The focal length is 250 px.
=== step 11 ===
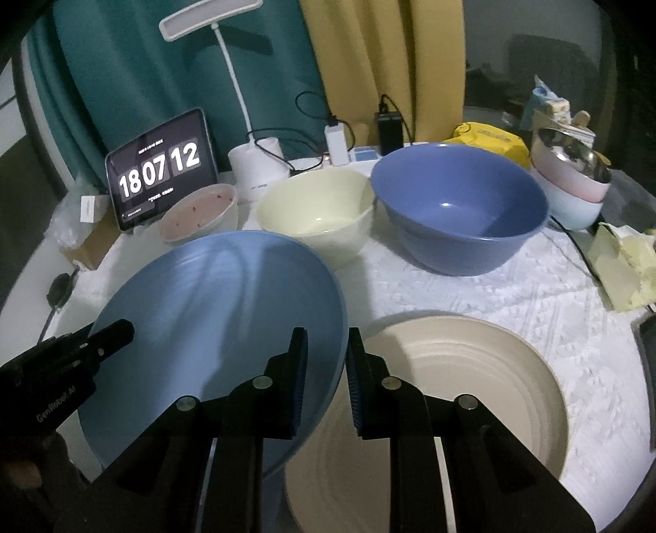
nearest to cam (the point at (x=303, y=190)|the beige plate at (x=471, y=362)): The beige plate at (x=471, y=362)
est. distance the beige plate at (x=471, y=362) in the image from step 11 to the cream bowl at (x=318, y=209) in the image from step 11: 8.9 inches
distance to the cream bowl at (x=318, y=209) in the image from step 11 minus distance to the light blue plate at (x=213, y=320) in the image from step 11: 4.4 inches
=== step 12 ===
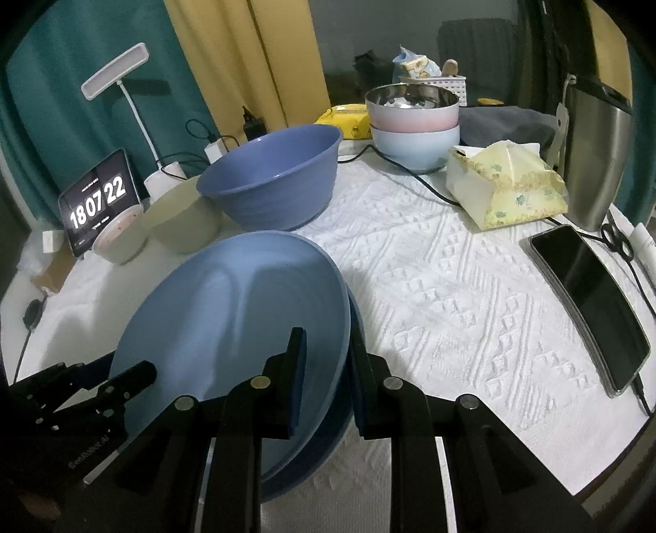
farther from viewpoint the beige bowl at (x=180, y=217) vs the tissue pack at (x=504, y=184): The beige bowl
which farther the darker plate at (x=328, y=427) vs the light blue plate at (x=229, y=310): The light blue plate
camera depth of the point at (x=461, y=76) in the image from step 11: 10.6 inches
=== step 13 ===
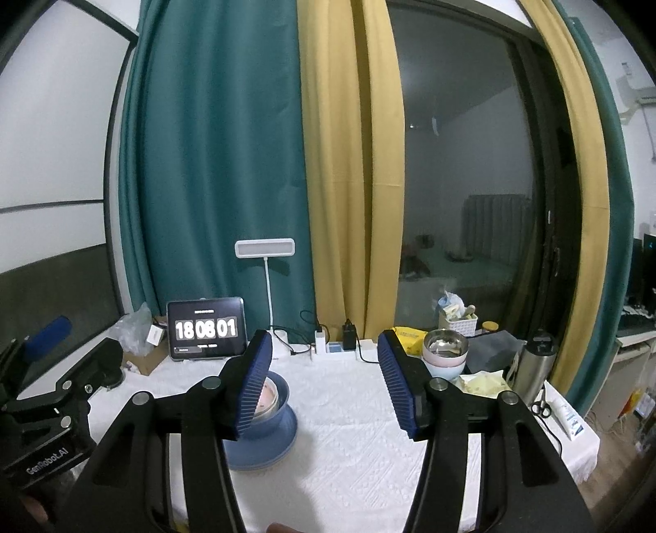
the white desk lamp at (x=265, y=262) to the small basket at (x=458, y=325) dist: 21.9 inches
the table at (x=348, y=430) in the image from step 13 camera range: 16.7 inches
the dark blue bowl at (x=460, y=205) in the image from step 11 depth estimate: 10.0 inches
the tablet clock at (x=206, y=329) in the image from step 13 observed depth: 26.5 inches
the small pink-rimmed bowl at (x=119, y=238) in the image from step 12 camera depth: 11.2 inches
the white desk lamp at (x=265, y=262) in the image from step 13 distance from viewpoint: 25.8 inches
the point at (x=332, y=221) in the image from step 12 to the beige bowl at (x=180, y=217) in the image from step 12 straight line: 6.7 inches
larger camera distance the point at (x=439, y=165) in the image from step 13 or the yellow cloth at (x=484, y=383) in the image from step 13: The point at (x=439, y=165) in the image from step 13
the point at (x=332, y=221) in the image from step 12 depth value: 10.6 inches
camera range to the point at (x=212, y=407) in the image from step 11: 2.7 inches
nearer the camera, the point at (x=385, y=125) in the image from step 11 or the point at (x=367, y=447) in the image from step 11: The point at (x=367, y=447) in the image from step 11
